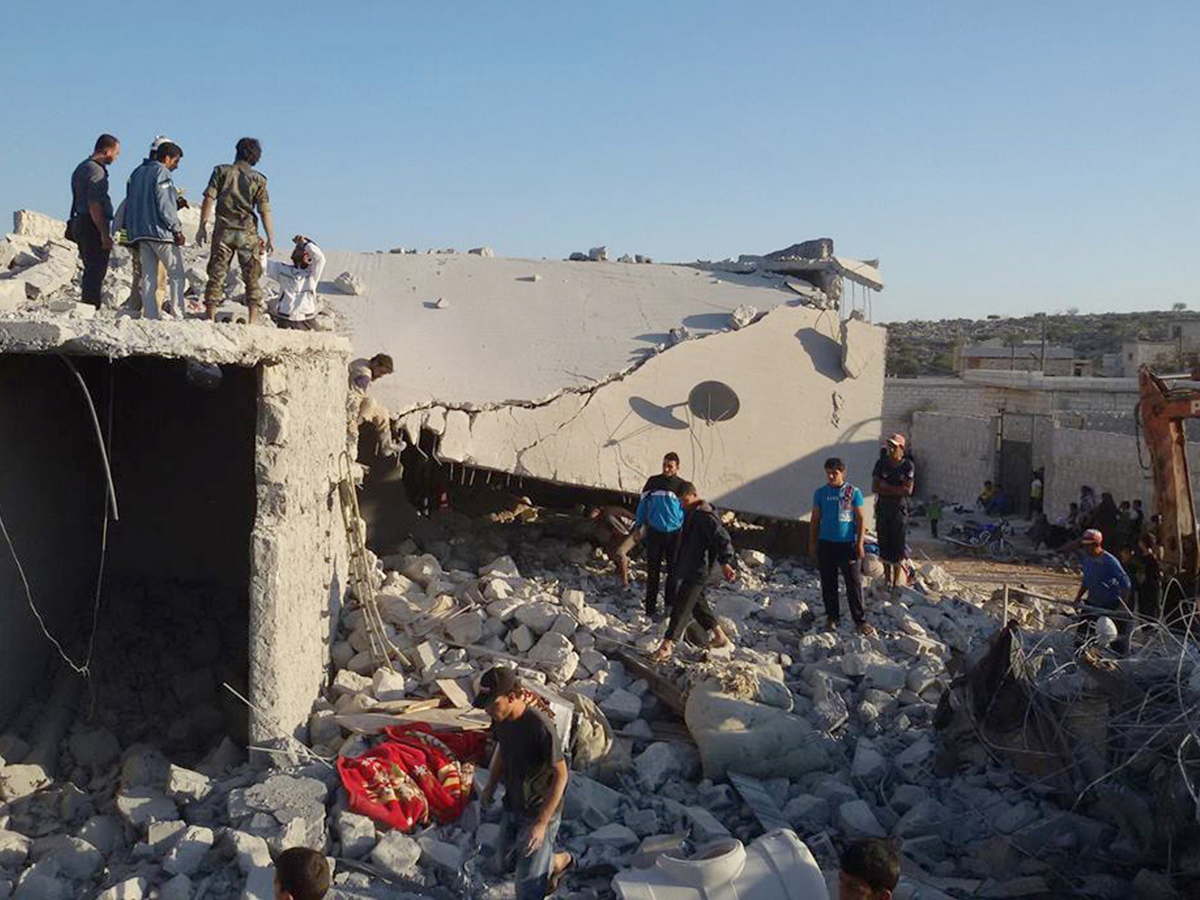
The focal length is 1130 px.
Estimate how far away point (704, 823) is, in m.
5.37
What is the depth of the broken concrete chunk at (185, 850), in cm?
500.0
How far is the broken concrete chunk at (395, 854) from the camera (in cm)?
500.0
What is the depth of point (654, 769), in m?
5.96
